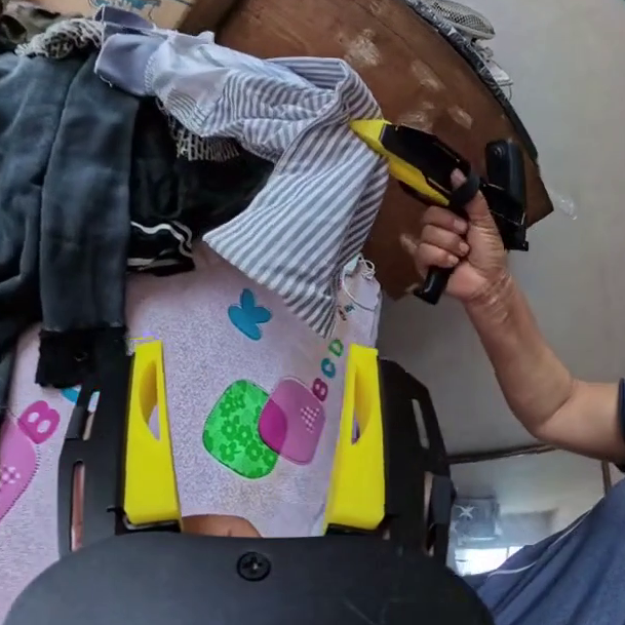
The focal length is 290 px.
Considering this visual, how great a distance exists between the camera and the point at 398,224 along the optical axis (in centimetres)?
89.4

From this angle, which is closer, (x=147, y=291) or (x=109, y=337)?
(x=109, y=337)

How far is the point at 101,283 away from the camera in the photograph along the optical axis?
286 mm

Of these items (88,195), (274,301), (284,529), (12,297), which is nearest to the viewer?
(12,297)

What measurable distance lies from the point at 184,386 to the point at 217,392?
0.169 ft

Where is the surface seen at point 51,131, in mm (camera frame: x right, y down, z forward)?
(-321, -261, 239)

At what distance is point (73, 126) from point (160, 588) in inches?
18.47

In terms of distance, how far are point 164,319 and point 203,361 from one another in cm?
8.3

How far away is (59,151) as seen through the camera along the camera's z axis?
0.242m

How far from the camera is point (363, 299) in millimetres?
851

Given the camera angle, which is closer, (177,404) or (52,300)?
(52,300)

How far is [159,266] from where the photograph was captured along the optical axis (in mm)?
394

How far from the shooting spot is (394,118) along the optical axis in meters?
0.724

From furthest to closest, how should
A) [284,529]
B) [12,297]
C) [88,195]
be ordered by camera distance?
[284,529] → [88,195] → [12,297]

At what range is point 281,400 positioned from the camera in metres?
0.465

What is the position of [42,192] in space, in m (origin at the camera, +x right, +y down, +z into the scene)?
(-0.302, -0.157, 0.227)

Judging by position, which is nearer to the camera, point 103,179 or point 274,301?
point 103,179

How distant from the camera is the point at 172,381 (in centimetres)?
33.8

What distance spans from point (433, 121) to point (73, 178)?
0.860 metres

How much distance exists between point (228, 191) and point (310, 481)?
0.490 metres

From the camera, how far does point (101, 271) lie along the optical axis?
28.6 centimetres

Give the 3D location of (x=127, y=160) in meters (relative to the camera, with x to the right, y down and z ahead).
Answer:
(-0.236, -0.218, 0.314)

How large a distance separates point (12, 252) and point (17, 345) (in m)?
0.106
